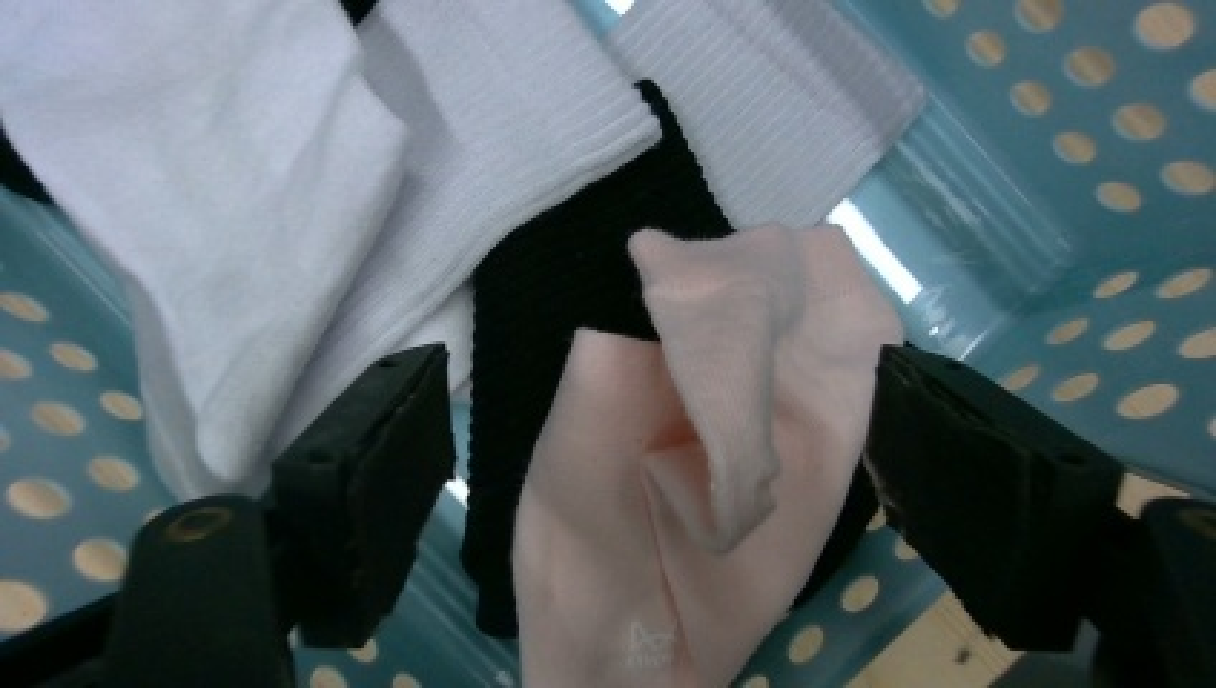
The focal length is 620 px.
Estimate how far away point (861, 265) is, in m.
0.15
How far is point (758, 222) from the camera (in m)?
0.15
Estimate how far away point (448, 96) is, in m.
0.14
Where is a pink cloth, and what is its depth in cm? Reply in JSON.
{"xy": [643, 454], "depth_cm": 11.9}
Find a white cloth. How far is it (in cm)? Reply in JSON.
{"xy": [207, 136], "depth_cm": 13.6}
